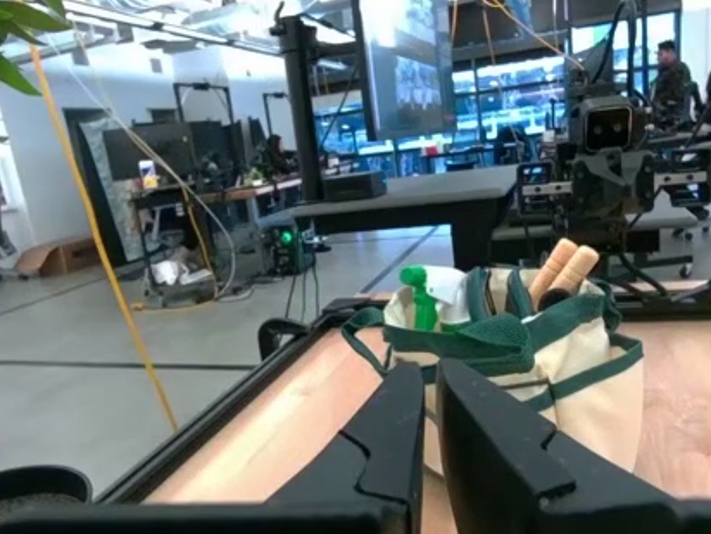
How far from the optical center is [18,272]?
5655mm

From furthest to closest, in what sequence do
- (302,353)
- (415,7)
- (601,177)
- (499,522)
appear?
(415,7) > (302,353) > (601,177) > (499,522)

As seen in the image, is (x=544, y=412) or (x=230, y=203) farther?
(x=230, y=203)

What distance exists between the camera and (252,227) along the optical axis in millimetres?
4898

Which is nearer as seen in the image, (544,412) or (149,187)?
(544,412)

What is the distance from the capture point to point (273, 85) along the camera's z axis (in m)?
5.811

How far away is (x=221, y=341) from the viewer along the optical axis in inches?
136.97

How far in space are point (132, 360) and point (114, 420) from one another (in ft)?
2.775

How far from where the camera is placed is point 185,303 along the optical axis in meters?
4.518

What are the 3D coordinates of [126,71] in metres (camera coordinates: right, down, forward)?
(-2.120, -1.808, 5.271)

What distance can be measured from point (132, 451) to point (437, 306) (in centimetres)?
218.5

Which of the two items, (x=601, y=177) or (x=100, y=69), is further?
(x=100, y=69)

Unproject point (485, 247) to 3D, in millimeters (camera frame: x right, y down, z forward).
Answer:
(253, -36, 1079)

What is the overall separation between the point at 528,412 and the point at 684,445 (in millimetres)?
426

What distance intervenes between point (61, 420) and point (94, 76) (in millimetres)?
3687

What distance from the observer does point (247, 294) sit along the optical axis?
451.7 centimetres

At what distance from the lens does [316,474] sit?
0.064 meters

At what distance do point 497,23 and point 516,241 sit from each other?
15.557 ft

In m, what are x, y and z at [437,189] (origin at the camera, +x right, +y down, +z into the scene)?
(0.175, -0.164, 1.190)

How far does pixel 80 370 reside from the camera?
323.7cm

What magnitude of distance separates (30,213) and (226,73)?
7.787 feet

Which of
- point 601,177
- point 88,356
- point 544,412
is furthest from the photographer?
point 88,356

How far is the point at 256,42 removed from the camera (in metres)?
5.558
